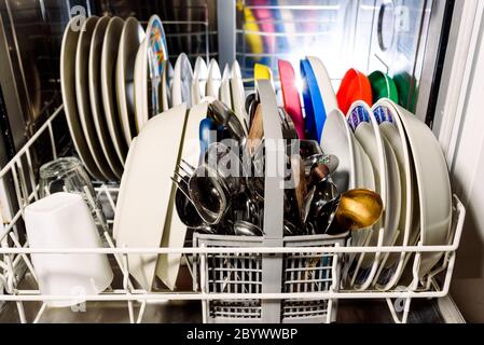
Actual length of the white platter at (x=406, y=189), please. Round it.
24 cm end to end.

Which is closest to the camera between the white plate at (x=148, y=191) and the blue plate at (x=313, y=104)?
The white plate is nearer.

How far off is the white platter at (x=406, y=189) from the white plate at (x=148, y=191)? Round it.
Somewhere around 33 cm.

